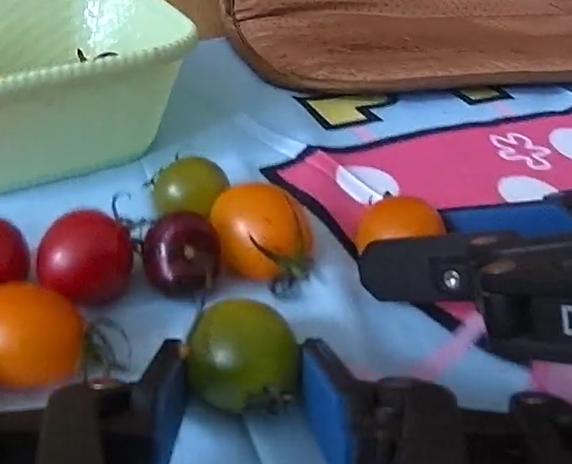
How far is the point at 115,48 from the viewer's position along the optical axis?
1.077 ft

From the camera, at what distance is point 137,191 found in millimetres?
236

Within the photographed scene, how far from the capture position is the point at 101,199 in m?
0.230

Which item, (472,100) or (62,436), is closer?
(62,436)

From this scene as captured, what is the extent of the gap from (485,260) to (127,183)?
0.147 metres

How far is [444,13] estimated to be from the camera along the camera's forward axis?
1.432 feet

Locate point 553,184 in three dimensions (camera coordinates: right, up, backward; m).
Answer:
(0.117, 0.020, -0.256)

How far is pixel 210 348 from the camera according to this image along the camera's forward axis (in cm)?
14.6

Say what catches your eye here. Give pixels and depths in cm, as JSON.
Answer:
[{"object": "green tomato", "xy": [241, 355], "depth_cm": 14.5}]

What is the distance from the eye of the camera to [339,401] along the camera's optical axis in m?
0.114

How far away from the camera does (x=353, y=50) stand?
0.345 metres

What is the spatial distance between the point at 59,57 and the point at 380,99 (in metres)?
0.185

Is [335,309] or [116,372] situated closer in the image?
[116,372]

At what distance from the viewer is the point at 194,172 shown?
21.0 cm

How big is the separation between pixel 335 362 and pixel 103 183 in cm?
14.2

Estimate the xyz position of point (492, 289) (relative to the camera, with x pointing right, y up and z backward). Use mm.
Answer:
(46, -13, -132)

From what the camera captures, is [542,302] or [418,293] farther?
[418,293]

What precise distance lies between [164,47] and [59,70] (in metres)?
0.041
